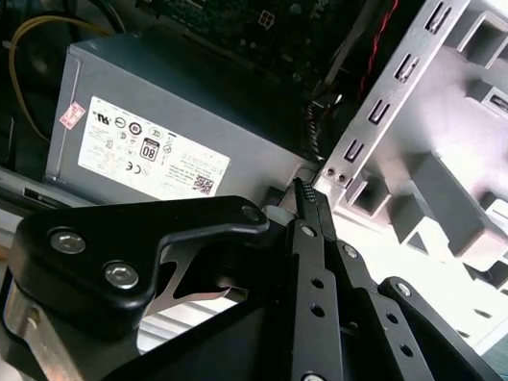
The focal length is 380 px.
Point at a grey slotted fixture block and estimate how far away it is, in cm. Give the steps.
Location: (479, 242)
Opposite edges: (441, 225), (472, 198)
Size in pixels = sqrt((472 - 441)**2 + (225 - 198)**2) = 41 px
Actual size ~ 2.9 cm
Depth = focal length * actual size / size in pixels = 380 * 2.9 / 41 = 26.9 cm
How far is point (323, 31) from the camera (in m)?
0.300
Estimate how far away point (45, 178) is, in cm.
21.9
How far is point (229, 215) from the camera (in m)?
0.110
